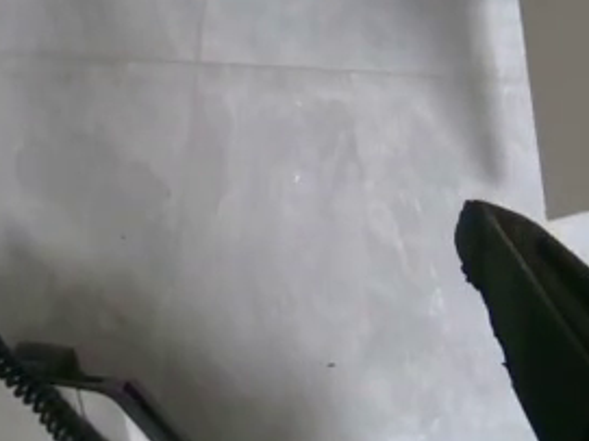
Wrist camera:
Query: distance camera pixel 211,177
[m]
Result: 0.767
Query: how far is pixel 348,179 from pixel 98,161 in real life
[m]
Result: 0.269
Query: What's the depth of pixel 42,227 in this frame? [m]
Result: 0.760
Query: the depth at pixel 98,161? [m]
Result: 0.768
Query: Find the depth of pixel 233,68. [m]
Result: 0.780
Query: Quick one: depth of pixel 207,129? [m]
Result: 0.773
Query: Where along the depth axis is pixel 414,116, counting from the camera? [m]
Result: 0.773
Query: What's the depth to pixel 348,179? [m]
Result: 0.768
